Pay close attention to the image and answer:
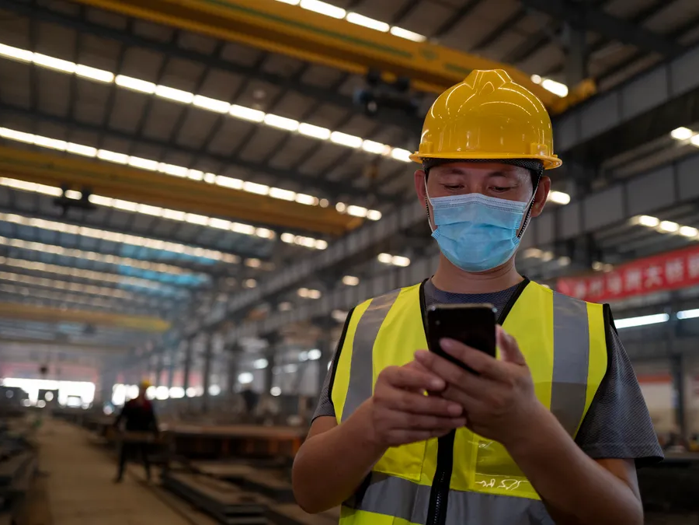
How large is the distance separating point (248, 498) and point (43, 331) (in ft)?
184

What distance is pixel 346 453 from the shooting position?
1207mm

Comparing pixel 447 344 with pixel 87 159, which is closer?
pixel 447 344

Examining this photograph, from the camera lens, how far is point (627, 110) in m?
11.7

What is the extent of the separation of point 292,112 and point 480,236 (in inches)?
646

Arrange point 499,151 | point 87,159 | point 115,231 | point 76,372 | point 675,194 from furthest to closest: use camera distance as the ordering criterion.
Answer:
point 76,372
point 115,231
point 87,159
point 675,194
point 499,151

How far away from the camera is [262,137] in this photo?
18857 mm

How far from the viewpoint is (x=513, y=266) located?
161 centimetres

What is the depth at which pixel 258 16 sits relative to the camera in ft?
36.3

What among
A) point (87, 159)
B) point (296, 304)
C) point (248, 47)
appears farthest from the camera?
point (296, 304)

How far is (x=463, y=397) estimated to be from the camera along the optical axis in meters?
1.00

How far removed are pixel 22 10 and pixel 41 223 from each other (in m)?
16.9

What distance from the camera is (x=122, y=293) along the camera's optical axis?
43.3 metres

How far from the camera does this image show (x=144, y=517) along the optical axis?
28.5 feet

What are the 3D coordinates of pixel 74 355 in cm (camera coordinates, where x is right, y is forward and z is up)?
(-2990, 7080, -1013)

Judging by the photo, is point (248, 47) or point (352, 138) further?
point (352, 138)

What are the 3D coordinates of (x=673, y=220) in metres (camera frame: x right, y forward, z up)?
(10.16, 19.99, 1.31)

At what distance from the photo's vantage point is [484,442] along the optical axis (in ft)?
4.34

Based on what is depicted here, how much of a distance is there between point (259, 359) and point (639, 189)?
36.4 metres

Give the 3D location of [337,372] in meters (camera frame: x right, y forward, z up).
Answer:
(-0.03, 1.54, -0.26)

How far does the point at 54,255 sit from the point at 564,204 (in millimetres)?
28568

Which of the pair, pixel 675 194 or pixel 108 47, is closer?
pixel 675 194

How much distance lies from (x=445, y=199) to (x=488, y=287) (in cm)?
23
